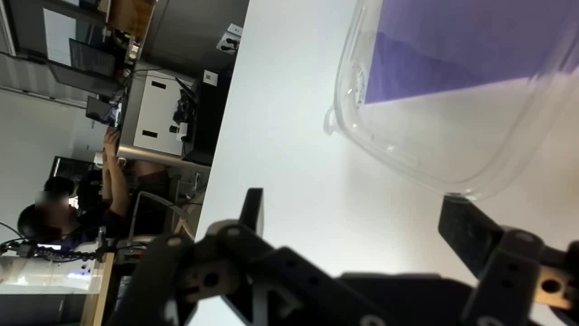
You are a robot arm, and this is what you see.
What's the camera depth reading for point (96, 297)?
A) 2.75 metres
B) 1.78 metres
C) 1.16 metres
C)
Point (97, 115) is how far from the camera?
A) 1.34 metres
B) 0.70 metres
C) 2.55 metres
C)
How far is point (455, 223) to point (249, 223)?
A) 0.09 metres
B) 0.06 metres
A)
